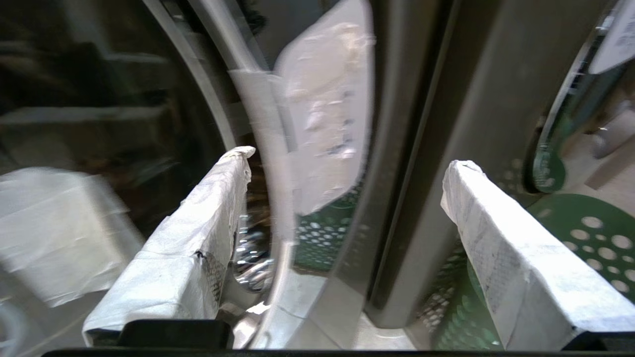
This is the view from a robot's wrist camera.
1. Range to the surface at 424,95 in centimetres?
roughly 23.4 centimetres
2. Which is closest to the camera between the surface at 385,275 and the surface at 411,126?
the surface at 411,126
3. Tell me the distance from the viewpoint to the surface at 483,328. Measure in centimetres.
roughly 37.0 centimetres
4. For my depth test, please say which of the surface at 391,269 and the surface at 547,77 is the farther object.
the surface at 391,269
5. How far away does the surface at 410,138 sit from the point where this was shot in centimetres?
roughly 26.3 centimetres
